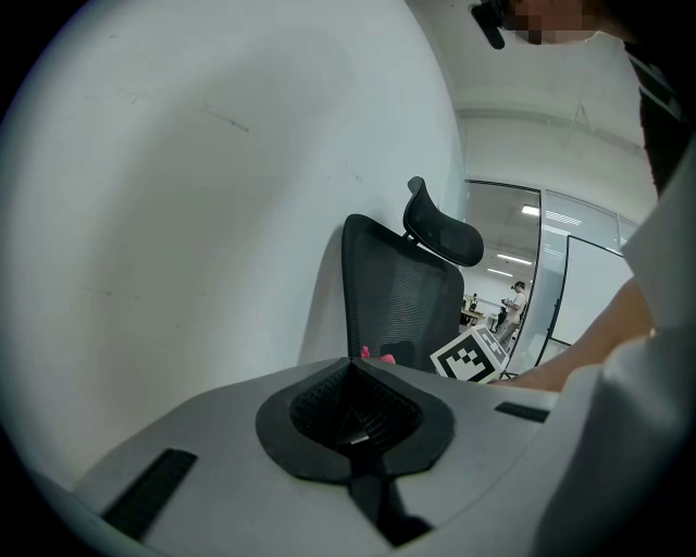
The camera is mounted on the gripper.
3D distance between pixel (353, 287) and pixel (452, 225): 39.1 centimetres
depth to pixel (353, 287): 34.5 centimetres
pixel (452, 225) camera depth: 46.2 centimetres
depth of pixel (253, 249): 23.8 centimetres
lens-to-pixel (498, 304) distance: 517.5 centimetres
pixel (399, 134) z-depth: 44.5 centimetres
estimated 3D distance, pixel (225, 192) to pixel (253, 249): 9.6 centimetres
